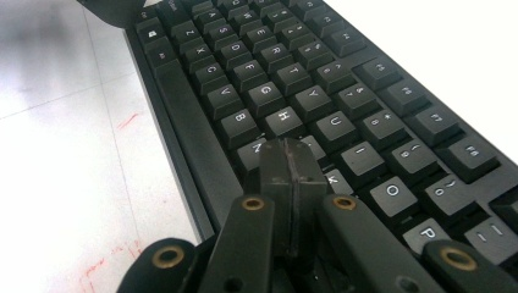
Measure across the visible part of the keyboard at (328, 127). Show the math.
True size: about 16.4 cm
Endpoints: (150, 105), (497, 148)
Apparent size = sqrt((497 - 150)^2 + (148 - 105)^2) = 350 px
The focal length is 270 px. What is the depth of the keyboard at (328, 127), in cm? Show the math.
Depth = focal length * true size / apparent size = 270 * 16.4 / 350 = 12.7 cm
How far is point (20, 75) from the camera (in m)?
0.18
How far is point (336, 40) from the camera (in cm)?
14.9
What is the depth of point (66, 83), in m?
0.17
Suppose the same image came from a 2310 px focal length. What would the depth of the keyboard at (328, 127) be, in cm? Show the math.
Depth = focal length * true size / apparent size = 2310 * 16.4 / 350 = 108.2 cm
